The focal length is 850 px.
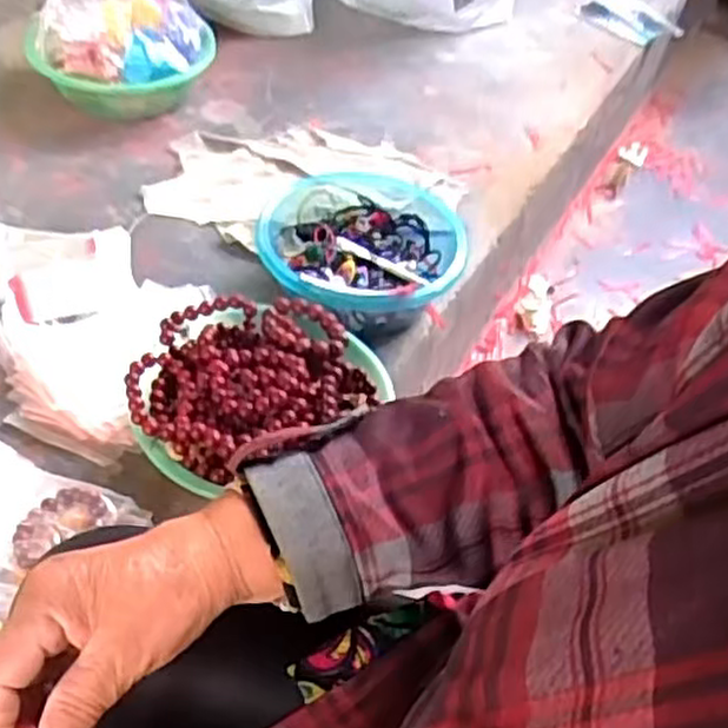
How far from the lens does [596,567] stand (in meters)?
0.25

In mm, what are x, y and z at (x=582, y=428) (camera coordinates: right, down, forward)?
(97, 31, 388)

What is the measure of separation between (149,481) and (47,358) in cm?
16.5

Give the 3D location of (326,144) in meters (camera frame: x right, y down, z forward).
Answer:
(-0.053, -0.279, 1.213)

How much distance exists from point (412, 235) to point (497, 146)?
0.31 meters

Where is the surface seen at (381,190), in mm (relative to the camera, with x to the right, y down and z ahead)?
(17, -197, 1081)

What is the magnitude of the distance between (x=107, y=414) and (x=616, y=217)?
100.6 centimetres

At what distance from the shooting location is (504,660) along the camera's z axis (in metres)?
0.25

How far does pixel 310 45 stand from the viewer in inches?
56.67

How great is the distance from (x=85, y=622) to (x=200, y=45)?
3.373 ft

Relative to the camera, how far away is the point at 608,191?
60.97 inches

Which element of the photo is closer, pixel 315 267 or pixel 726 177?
pixel 315 267

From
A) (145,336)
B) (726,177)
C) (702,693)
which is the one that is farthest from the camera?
(726,177)

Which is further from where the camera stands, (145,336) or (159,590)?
(145,336)

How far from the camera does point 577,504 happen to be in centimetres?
28.7

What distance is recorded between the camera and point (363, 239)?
101.1 cm

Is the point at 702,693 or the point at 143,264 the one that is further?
the point at 143,264

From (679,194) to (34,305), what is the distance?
1165 mm

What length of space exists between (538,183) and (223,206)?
42.7 cm

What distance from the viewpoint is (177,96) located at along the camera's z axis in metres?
1.23

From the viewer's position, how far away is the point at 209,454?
72.6 cm

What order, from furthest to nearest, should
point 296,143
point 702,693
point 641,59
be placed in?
point 641,59 > point 296,143 > point 702,693

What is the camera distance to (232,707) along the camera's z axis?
441 mm
